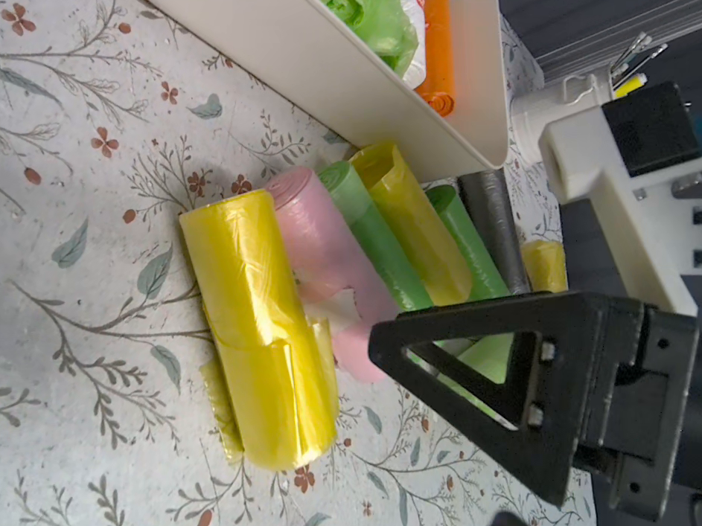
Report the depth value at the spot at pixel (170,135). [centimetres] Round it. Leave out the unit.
26
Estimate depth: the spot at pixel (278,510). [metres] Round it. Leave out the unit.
0.29
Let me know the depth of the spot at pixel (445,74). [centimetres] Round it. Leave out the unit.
48
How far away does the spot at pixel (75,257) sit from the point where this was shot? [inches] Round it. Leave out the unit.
8
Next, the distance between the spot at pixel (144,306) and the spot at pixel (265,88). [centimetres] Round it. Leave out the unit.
17
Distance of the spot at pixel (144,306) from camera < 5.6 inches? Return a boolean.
False
